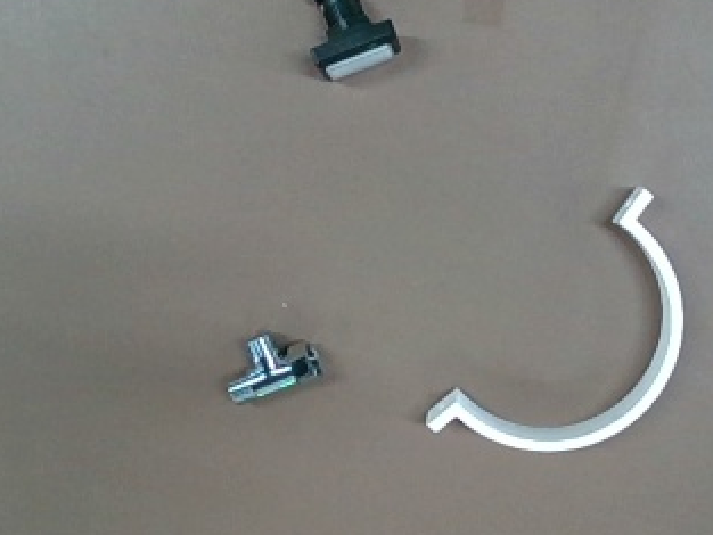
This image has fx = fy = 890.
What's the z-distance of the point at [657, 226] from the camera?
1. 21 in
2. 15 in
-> 1.
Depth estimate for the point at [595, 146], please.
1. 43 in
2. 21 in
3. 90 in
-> 2.
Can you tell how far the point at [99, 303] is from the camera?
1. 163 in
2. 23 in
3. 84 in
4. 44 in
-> 2.
